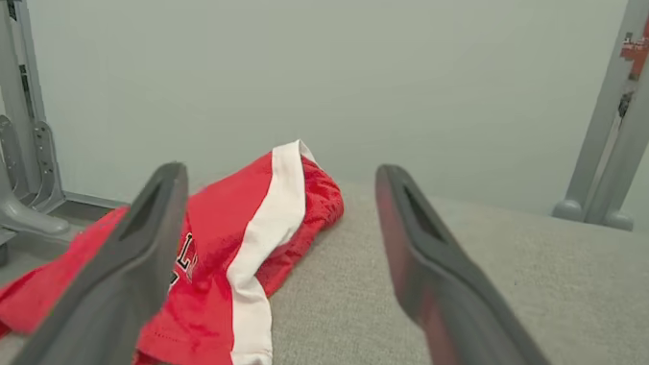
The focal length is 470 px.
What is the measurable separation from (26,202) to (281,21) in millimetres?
684

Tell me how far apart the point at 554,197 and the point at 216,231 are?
2.101 feet

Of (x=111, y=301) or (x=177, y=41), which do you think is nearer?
(x=111, y=301)

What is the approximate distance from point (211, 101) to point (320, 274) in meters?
0.545

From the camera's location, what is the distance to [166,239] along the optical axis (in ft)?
0.279

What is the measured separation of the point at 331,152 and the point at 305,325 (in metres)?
0.533

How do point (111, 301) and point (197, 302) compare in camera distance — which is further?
point (197, 302)

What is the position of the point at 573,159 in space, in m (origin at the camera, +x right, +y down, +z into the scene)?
(0.380, -0.036, 0.766)

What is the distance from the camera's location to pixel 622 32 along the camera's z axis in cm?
67.3

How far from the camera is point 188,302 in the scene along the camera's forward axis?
0.319 m

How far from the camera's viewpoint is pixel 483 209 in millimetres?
483

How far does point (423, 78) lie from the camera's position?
74.7cm

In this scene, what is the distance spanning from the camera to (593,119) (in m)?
0.732

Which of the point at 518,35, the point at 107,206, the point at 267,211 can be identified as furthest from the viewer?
the point at 107,206

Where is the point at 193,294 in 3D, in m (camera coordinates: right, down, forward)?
(-0.092, 0.078, 0.326)

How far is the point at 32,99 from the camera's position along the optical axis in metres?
0.890

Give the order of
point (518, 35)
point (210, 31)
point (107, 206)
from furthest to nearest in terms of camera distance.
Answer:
point (107, 206) > point (210, 31) > point (518, 35)

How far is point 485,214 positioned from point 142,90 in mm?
647

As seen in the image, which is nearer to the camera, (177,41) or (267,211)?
(267,211)

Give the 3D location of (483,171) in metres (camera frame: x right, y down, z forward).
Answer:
(0.256, -0.019, 0.800)

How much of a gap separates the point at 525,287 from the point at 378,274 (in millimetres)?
108

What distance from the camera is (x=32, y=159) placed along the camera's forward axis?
93.9 centimetres

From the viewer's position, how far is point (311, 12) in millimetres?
728
